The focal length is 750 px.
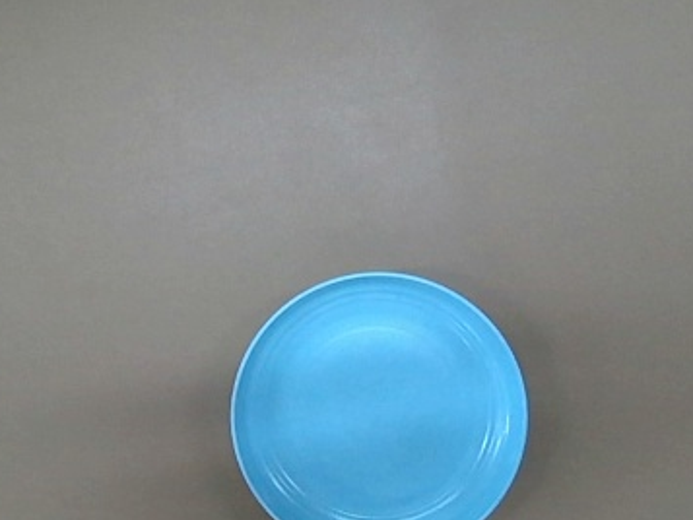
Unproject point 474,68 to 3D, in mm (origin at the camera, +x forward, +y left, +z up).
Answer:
(520, -86, 129)

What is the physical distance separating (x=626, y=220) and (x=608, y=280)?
42 millimetres

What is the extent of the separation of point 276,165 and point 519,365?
217 millimetres

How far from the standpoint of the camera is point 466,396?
0.519m

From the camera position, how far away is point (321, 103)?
1.700 ft

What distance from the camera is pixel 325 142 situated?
519 mm

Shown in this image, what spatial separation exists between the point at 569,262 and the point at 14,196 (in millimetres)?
388

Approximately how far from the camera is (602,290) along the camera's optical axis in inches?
20.77

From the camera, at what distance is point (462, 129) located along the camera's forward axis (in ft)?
1.710

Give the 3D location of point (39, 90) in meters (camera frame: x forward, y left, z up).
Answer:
(0.512, 0.214, 0.119)

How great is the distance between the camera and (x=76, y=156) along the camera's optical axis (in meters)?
0.514

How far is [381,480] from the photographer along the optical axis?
20.54 inches

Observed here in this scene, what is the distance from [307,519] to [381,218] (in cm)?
21.4

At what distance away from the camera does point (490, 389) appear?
0.515m

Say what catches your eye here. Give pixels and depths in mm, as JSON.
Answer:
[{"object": "blue plate", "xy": [379, 416], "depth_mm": 521}]
